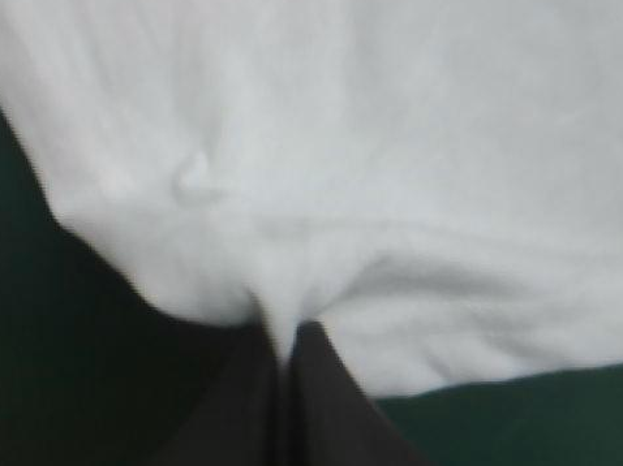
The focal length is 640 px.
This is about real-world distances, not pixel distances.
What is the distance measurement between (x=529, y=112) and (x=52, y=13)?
0.111 metres

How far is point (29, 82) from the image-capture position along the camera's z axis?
0.398 ft

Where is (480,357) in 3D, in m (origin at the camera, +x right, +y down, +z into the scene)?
(0.039, 0.029, 0.156)

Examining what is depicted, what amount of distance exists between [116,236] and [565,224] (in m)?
0.107

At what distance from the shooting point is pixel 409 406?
158 millimetres

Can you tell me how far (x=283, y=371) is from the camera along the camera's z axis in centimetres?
10.5

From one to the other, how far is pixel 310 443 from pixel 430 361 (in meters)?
0.078

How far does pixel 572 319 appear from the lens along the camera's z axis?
0.158 m

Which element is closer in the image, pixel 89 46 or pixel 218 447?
pixel 218 447

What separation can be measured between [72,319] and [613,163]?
0.134m

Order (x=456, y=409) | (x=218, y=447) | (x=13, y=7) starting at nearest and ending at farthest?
(x=218, y=447) → (x=13, y=7) → (x=456, y=409)

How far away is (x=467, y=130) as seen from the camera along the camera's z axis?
15.5 centimetres

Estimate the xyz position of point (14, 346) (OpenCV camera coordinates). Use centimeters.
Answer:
(-6.2, 2.4, 13.4)

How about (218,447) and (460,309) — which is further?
(460,309)

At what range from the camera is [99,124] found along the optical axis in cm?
12.7

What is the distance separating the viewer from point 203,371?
0.145 meters

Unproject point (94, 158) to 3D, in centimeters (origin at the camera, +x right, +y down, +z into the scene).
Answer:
(-4.4, -1.5, 12.7)

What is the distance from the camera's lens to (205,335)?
0.143 metres

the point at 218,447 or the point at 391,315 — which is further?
the point at 391,315

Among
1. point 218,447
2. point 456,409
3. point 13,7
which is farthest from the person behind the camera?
point 456,409

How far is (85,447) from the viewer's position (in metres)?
0.142

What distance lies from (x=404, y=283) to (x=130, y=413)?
6.7 centimetres

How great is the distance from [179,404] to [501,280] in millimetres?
78
